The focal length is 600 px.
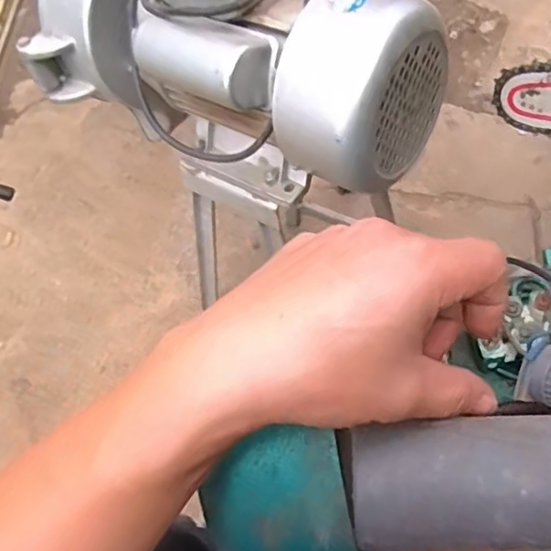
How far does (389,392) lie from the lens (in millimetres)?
219

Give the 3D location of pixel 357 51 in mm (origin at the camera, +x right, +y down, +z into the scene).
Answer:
(63, -168, 460)

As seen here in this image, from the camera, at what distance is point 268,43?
49.3 centimetres

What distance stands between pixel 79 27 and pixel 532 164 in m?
0.730

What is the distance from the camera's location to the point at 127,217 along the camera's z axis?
1.072 m

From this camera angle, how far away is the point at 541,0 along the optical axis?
1.228 metres

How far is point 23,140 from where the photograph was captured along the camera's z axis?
48.51 inches

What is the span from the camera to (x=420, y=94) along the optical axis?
51.7cm

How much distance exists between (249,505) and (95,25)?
1.607 feet

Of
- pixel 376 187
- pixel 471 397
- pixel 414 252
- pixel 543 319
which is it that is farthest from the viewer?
pixel 376 187

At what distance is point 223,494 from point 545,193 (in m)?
0.842

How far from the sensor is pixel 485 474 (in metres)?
0.221

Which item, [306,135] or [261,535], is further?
[306,135]

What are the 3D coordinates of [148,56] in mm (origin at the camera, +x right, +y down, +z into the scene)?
(-104, -182, 523)

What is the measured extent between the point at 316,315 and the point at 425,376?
0.055 m

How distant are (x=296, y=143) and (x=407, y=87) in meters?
0.101

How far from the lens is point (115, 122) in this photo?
1207 millimetres

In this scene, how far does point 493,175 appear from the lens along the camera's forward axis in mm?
994

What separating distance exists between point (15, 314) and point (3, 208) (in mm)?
230

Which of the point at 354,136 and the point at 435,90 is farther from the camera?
the point at 435,90

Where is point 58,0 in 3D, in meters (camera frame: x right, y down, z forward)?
(-0.204, -0.261, 0.611)

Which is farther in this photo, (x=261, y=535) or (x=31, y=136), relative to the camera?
(x=31, y=136)

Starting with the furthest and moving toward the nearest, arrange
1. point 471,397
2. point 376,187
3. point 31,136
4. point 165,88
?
point 31,136, point 165,88, point 376,187, point 471,397
